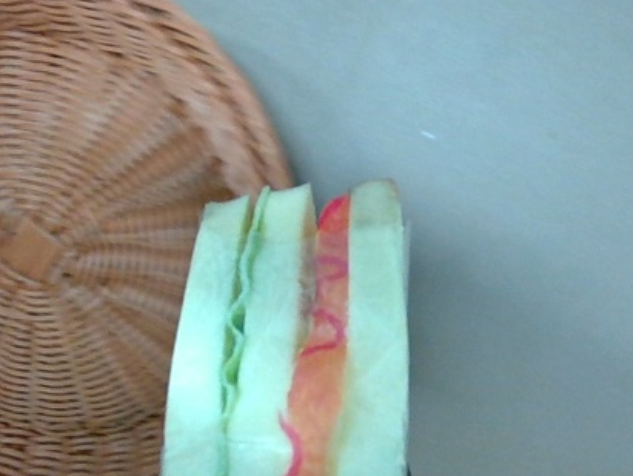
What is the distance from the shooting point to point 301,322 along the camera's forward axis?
0.119 m

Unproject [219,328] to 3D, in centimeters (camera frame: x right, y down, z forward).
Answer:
(-2.0, 1.9, 12.1)

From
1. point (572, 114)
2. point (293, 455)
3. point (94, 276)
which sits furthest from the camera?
point (94, 276)

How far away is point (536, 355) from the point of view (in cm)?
31.6

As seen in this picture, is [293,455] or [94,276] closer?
[293,455]

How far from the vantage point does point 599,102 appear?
0.956 ft

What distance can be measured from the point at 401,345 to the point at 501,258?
21.3 centimetres

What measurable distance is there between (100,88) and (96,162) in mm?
36

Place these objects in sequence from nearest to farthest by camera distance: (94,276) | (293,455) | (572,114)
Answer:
(293,455) < (572,114) < (94,276)

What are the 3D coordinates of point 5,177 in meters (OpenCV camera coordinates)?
(-0.159, -0.030, 0.317)

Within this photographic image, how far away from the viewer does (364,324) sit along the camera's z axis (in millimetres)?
116

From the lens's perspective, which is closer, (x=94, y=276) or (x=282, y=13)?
(x=282, y=13)

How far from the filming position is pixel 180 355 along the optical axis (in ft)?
0.394

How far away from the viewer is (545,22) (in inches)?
11.36

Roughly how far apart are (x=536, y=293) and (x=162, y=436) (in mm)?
215

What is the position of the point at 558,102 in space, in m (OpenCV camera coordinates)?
(0.120, -0.067, 0.294)

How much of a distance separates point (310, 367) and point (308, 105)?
21.5cm

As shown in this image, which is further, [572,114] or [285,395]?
[572,114]

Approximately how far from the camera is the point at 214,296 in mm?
126

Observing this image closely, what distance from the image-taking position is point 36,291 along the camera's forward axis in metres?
0.327

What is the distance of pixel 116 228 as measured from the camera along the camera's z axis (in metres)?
0.315

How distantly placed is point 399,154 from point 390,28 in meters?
0.061

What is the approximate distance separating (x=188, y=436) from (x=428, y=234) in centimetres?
21.9
